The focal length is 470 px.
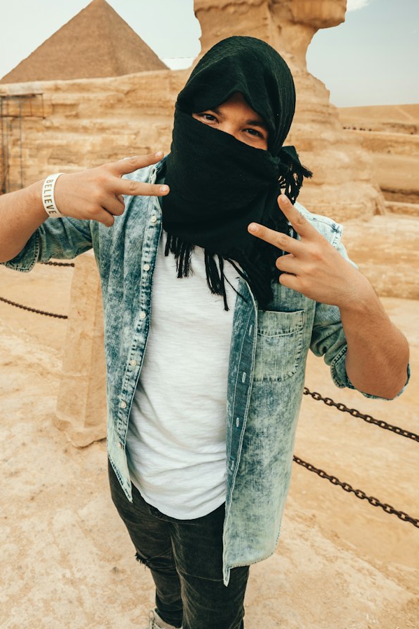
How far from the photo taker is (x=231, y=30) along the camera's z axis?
1206 centimetres

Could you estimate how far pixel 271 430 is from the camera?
3.79 ft

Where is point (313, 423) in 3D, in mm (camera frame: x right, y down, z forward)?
(1125, 1182, 5257)

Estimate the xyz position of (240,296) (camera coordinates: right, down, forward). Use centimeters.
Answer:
(7, -4, 104)

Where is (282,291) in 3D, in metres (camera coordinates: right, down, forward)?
(0.16, -0.06, 1.08)

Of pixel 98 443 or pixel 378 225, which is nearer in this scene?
pixel 98 443

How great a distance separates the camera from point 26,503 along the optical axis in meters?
2.45

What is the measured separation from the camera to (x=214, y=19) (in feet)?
40.6

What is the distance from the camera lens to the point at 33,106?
45.9 feet

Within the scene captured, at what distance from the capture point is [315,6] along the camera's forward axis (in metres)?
11.6

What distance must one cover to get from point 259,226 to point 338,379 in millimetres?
469

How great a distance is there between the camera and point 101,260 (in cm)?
128

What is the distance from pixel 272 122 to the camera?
102 centimetres

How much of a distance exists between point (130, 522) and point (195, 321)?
698 millimetres

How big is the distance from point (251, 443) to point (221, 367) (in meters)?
0.20

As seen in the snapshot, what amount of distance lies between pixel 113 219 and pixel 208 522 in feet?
2.57

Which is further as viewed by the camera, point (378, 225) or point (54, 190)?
point (378, 225)

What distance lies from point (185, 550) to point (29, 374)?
2.95 m

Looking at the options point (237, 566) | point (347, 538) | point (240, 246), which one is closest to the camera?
point (240, 246)

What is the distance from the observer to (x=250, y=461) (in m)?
1.16

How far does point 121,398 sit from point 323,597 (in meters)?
1.59

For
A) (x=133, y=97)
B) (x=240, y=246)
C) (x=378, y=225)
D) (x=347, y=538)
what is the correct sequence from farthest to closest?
1. (x=133, y=97)
2. (x=378, y=225)
3. (x=347, y=538)
4. (x=240, y=246)

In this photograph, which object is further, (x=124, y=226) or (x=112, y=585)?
(x=112, y=585)
